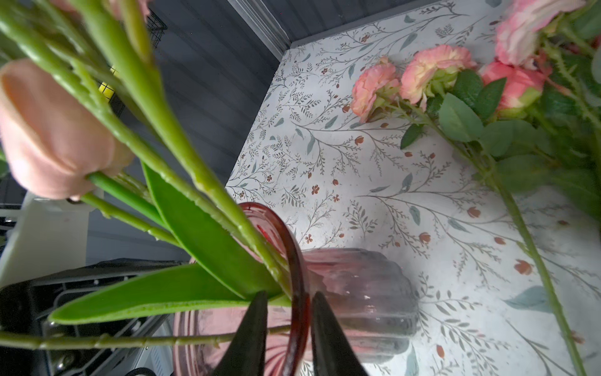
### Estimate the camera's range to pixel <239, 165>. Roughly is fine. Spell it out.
fifty-six centimetres

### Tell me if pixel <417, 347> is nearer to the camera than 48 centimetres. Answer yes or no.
yes

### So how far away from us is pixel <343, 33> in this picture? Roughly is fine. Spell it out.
forty-six centimetres

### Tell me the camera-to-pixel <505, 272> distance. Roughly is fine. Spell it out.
nineteen centimetres

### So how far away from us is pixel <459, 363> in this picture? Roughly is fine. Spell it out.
nineteen centimetres

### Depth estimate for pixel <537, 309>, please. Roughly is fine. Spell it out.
eighteen centimetres

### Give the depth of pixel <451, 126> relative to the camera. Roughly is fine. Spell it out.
twenty-two centimetres

